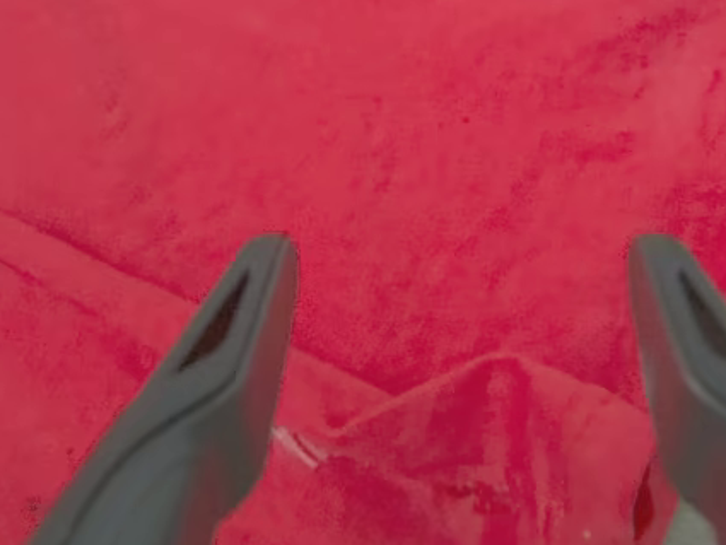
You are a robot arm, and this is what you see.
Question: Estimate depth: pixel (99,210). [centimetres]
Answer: Approximately 20.6cm.

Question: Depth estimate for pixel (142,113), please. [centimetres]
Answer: Maybe 21.9cm.

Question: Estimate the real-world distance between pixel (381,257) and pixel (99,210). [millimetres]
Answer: approx 70mm

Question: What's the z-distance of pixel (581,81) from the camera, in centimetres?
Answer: Depth: 20.6cm.

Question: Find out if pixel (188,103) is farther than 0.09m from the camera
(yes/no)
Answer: Yes.

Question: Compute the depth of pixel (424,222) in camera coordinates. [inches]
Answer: It's 7.6in away.

